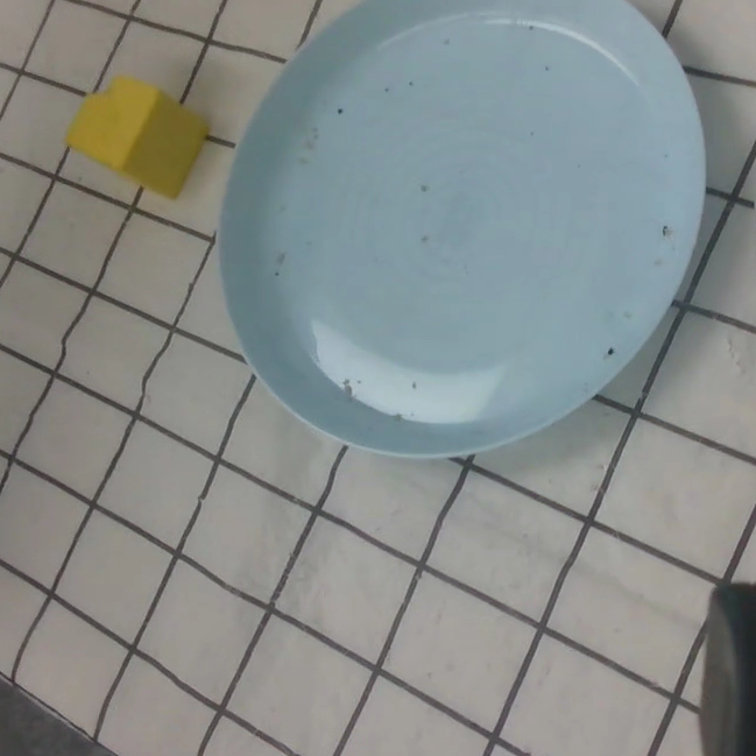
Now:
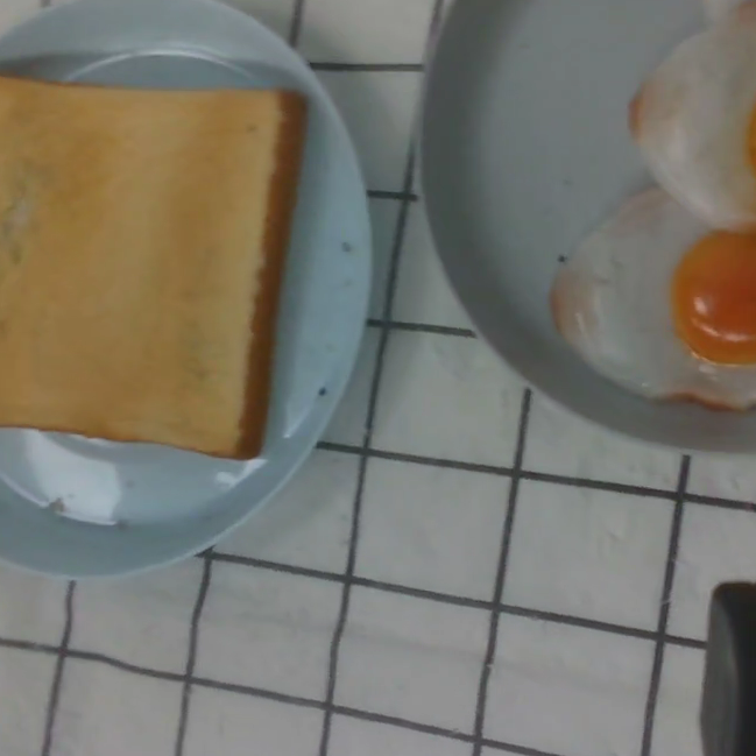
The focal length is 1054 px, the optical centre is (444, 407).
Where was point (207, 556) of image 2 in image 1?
[466, 464]
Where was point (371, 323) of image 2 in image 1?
[674, 303]
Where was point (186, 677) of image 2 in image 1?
[420, 563]
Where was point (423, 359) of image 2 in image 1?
[713, 345]
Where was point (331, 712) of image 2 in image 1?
[542, 632]
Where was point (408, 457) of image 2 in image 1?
[676, 428]
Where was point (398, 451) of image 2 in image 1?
[668, 421]
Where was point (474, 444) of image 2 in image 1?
[742, 433]
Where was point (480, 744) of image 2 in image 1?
[676, 703]
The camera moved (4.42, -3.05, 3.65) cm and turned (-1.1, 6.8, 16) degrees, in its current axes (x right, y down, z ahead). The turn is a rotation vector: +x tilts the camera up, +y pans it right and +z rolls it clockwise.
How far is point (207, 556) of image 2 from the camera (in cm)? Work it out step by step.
In image 1: (466, 464)
Lens distortion: small
With the camera's turn undone = (466, 464) rotated by (1.1, -6.8, -16) degrees = (354, 453)
Shift in x = 354 - 207 = 147 px
Pixels from centre = 354 - 444 = -90 px
Depth = (focal length * move right - pixels from centre * move ahead) / shift = (1054 * 4.42 - (-90) * 3.65) / 147 = (4658.68 - (-328.5)) / 147 = 4987.18 / 147 = 33.9 cm
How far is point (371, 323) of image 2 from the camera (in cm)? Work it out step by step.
In image 1: (674, 303)
Lens distortion: small
With the camera's turn undone = (674, 303) rotated by (1.1, -6.8, -16) degrees = (508, 243)
Shift in x = 508 - 371 = 137 px
Pixels from centre = 508 - 444 = 64 px
Depth = (focal length * move right - pixels from centre * move ahead) / shift = (1054 * 4.42 - 64 * 3.65) / 137 = (4658.68 - 233.6) / 137 = 4425.08 / 137 = 32.3 cm
